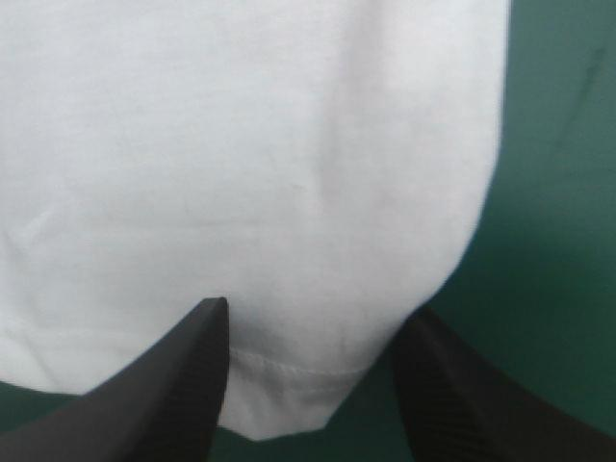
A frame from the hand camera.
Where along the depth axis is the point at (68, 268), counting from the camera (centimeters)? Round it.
It's about 14 cm away.
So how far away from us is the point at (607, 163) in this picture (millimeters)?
Estimated at 103 mm.
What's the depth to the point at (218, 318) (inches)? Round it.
Depth: 4 in.
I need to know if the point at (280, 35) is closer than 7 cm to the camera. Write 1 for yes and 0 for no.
0
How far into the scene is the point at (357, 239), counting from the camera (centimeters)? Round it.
Somewhere near 12 cm.
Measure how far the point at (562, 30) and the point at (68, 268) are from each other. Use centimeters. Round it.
Straight line: 14 cm.
